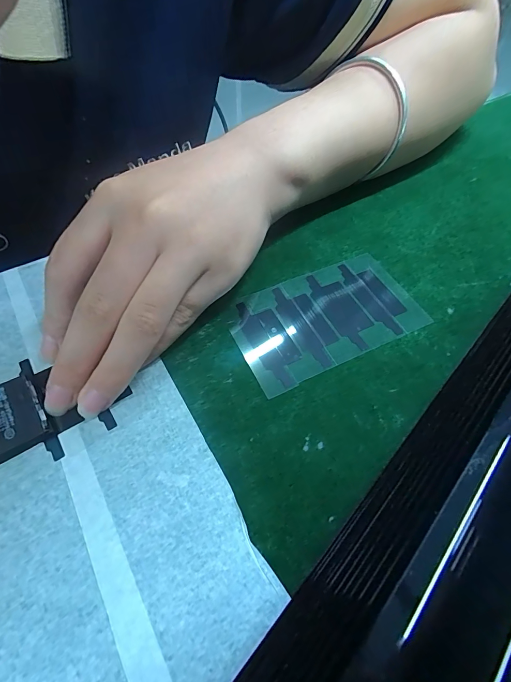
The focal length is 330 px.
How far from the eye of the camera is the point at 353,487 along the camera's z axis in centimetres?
12.4

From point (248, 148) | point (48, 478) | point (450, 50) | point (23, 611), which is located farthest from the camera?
point (450, 50)

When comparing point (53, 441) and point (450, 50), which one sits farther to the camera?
point (450, 50)

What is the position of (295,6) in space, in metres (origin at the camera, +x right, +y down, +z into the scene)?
(0.022, -0.184, 0.183)

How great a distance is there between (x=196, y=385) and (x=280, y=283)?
0.07 metres

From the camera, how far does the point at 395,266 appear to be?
18.8cm

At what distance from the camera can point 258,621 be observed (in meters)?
0.10

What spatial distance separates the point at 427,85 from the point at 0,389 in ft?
0.91

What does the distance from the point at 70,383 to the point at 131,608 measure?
0.263 ft

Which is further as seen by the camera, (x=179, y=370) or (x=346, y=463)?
(x=179, y=370)

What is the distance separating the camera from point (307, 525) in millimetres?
118

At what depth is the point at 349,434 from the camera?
13.5 centimetres

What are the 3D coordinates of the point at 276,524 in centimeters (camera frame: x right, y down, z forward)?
(0.7, 6.5, 11.7)

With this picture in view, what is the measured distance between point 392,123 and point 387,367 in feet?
0.48

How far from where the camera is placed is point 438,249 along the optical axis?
195mm

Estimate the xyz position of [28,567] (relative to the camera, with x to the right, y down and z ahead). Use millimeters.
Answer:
(-75, 75, 109)

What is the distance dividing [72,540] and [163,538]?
31mm

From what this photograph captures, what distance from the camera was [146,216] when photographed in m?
0.13

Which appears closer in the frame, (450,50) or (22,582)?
(22,582)

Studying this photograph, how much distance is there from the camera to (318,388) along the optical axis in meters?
0.15

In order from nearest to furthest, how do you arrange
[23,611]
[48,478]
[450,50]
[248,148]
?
[23,611]
[48,478]
[248,148]
[450,50]

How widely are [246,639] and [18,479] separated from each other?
97 millimetres

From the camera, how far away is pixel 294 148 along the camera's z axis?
0.547ft
